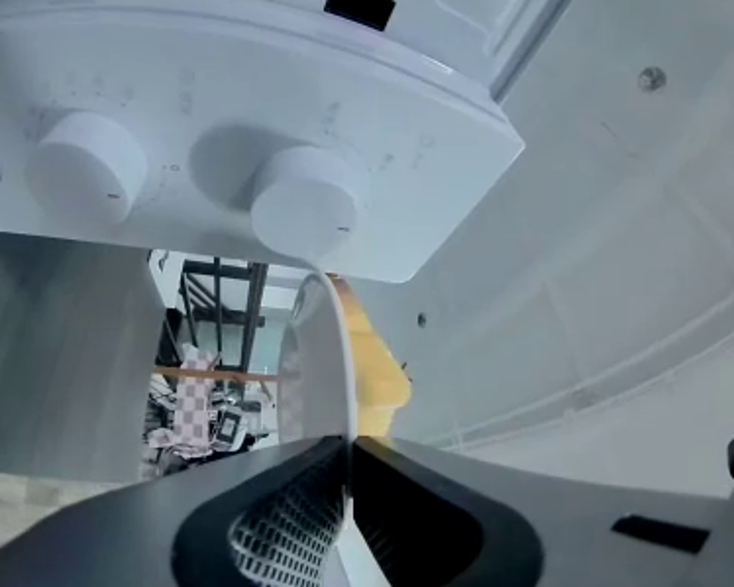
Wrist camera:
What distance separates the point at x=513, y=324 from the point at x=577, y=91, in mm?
Close to 2458 millimetres.

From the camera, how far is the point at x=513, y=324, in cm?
The point at x=513, y=324 sits about 303.1 centimetres away.

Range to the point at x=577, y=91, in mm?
2256 millimetres or so.

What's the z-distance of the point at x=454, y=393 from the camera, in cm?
367.5 centimetres from the camera.

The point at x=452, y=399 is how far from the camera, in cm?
I'd estimate 369.4 centimetres.

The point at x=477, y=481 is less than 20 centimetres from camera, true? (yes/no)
Yes.

